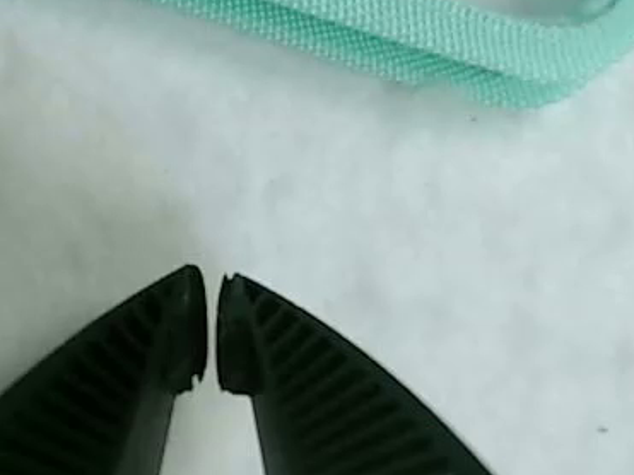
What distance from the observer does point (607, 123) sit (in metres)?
0.170

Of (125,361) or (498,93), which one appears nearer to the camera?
(125,361)

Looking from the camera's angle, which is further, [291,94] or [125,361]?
[291,94]

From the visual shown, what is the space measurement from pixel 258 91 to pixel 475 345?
2.72 inches

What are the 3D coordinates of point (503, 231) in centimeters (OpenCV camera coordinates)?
(3.9, -0.1, 16.4)

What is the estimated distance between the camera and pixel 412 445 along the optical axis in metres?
0.096

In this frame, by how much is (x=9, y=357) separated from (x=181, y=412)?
34mm

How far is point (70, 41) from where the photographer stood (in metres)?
0.149

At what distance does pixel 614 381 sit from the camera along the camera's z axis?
167 mm

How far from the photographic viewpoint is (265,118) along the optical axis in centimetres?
15.6

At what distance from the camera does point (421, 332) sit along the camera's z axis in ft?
0.525

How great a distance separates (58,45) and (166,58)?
21mm

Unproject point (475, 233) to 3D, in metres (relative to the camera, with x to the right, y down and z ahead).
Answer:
(0.033, -0.001, 0.163)

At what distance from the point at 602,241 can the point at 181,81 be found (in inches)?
3.74

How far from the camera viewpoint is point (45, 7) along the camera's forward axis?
14.8 centimetres

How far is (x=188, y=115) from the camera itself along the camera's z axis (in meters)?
0.152

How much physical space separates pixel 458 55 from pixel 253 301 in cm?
6.5

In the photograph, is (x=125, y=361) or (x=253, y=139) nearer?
(x=125, y=361)

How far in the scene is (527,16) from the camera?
0.544ft

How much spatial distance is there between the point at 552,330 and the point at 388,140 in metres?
0.053

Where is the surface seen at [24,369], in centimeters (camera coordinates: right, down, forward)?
(-5.5, 2.5, 14.4)
